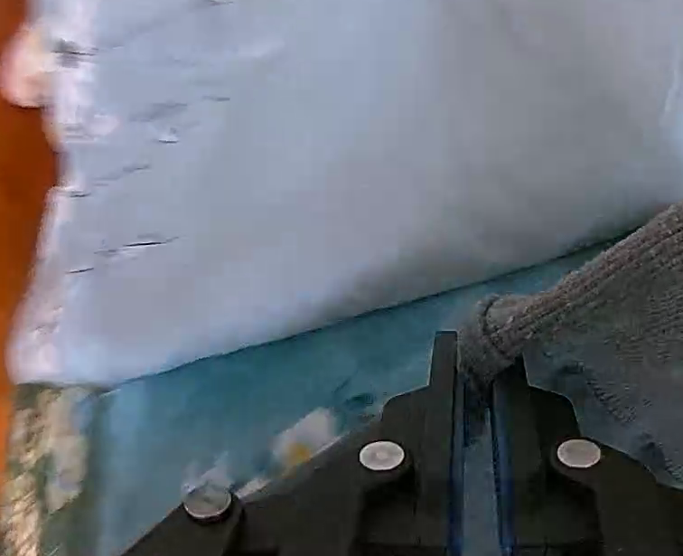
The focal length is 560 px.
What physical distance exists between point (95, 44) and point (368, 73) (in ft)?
2.24

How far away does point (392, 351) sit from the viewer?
350mm

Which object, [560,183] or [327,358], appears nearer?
[560,183]

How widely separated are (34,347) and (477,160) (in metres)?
0.74

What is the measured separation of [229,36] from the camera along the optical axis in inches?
27.66

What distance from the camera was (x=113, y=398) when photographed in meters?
0.64

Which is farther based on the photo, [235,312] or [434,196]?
[235,312]

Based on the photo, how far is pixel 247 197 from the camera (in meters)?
0.47

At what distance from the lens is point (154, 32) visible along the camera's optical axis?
79.2cm

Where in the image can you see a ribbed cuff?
(660, 296)

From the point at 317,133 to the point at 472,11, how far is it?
15.4 centimetres

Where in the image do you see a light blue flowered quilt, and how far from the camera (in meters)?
(398, 88), 0.379 meters

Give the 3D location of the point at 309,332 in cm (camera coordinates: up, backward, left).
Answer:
(-4.1, -41.7, 2.5)

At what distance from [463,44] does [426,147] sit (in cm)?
8.6

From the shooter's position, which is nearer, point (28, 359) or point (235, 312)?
point (235, 312)

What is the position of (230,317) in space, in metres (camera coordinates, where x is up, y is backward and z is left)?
(-0.034, -0.457, 0.093)

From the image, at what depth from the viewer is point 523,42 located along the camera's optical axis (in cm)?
30.8

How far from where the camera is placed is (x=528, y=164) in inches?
10.92

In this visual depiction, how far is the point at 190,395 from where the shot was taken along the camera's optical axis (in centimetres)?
50.8
